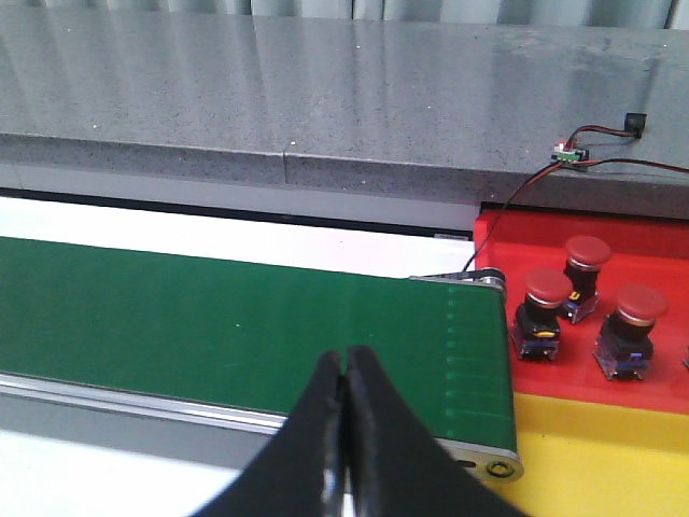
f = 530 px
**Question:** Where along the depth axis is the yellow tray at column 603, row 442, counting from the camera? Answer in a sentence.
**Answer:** The camera's distance to the yellow tray at column 603, row 442 comes out to 0.395 m.

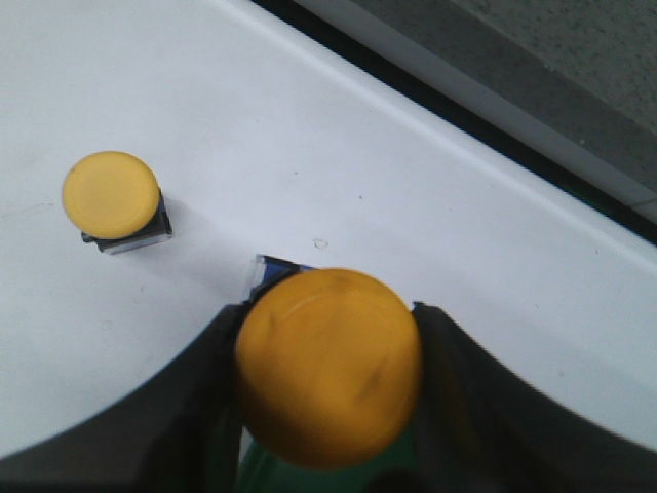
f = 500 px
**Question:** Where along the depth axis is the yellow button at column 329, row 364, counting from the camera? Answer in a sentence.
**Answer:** The camera's distance to the yellow button at column 329, row 364 comes out to 0.100 m.

